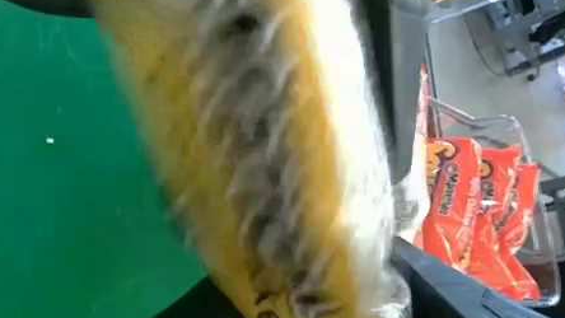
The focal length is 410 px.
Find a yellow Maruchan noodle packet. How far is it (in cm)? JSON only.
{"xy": [232, 32], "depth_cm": 5.8}
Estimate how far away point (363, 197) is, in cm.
6.8
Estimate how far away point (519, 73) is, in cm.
365.6
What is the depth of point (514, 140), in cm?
37.1
